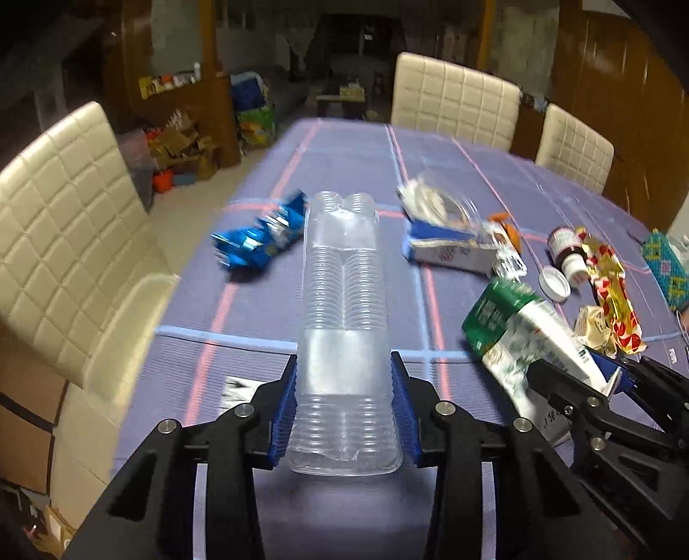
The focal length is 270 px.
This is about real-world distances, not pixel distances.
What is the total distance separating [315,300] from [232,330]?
0.296 ft

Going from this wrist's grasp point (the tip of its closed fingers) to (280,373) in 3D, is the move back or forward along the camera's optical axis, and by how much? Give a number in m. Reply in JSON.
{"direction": "forward", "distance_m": 0.028}

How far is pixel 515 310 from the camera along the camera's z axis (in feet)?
0.427

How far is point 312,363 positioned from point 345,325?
21mm

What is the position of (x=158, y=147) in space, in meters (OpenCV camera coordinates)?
(-1.502, -1.162, 1.493)

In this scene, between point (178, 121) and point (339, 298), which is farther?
point (178, 121)

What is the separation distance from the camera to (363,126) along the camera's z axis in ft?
1.611

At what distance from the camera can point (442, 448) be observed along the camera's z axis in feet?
0.199

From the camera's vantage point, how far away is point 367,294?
12.1 centimetres

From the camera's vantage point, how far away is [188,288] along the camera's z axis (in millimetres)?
198

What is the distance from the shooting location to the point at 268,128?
7.087 feet

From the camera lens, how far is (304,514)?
10.4cm

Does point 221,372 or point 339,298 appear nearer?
point 339,298

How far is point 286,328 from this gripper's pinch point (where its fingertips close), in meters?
0.064

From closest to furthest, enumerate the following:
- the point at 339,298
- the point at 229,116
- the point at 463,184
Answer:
the point at 339,298 < the point at 463,184 < the point at 229,116

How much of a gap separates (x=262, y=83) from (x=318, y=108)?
889 millimetres

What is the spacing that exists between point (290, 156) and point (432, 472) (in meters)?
0.421

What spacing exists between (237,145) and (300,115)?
171.5 centimetres

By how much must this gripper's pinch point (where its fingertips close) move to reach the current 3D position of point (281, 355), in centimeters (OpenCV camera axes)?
(-4.1, 0.6, 3.6)

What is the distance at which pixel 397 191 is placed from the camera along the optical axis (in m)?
0.306

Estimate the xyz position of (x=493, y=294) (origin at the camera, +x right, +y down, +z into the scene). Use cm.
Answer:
(9.1, 0.1, 14.3)

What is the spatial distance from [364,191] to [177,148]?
214.7cm

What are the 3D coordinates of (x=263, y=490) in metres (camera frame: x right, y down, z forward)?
(-0.045, 0.109, 0.111)

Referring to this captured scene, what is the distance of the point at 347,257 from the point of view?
5.29 inches

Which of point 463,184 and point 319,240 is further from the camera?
point 463,184

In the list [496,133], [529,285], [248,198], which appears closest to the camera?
[529,285]

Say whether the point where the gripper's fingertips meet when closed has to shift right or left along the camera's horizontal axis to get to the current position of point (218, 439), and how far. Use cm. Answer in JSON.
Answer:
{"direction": "left", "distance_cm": 3.5}
